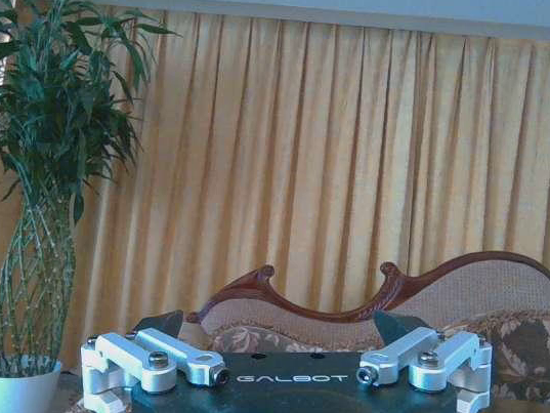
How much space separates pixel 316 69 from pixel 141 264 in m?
1.591

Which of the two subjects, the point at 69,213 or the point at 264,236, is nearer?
the point at 69,213

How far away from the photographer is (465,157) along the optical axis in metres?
2.476

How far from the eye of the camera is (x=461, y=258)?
6.231 feet

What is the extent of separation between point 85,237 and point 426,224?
2.052 m

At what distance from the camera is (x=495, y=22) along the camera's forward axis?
7.438 ft

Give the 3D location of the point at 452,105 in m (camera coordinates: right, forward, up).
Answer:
(1.060, 2.487, 0.607)

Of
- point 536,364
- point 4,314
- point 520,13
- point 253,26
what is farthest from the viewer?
point 253,26

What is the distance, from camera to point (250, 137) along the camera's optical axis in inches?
97.20

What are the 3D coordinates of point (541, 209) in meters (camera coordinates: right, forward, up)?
(1.556, 2.414, -0.020)

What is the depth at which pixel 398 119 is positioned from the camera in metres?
2.430

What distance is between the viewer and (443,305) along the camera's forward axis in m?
1.797

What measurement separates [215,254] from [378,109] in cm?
130.2

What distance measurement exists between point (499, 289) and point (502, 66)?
146.1 centimetres

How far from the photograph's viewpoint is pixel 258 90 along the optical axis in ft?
8.170

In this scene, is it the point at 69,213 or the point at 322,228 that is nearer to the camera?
the point at 69,213

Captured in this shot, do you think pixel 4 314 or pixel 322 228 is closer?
pixel 4 314

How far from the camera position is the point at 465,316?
5.810 feet

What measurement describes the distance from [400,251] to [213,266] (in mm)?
1107

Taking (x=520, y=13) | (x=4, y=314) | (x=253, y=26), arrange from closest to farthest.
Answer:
(x=4, y=314) < (x=520, y=13) < (x=253, y=26)

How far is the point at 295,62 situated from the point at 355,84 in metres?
0.391

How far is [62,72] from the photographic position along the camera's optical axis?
1.673 metres

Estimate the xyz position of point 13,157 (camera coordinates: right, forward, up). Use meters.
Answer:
(-1.134, 1.710, 0.214)
